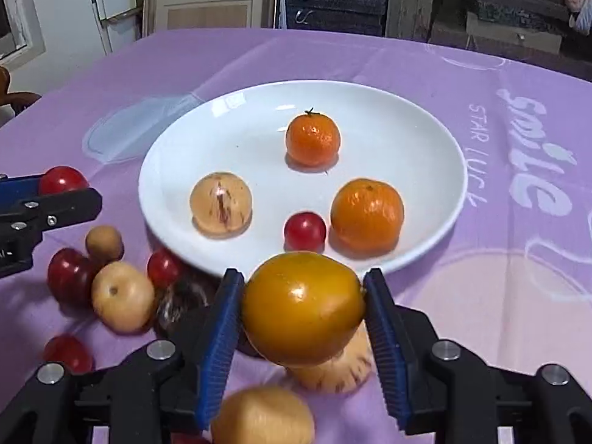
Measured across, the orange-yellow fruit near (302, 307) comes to 3.8 cm.
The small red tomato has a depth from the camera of 23.8 cm.
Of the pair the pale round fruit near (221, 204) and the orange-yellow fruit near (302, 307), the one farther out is the pale round fruit.
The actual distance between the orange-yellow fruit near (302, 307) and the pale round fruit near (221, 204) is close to 15.6 cm.
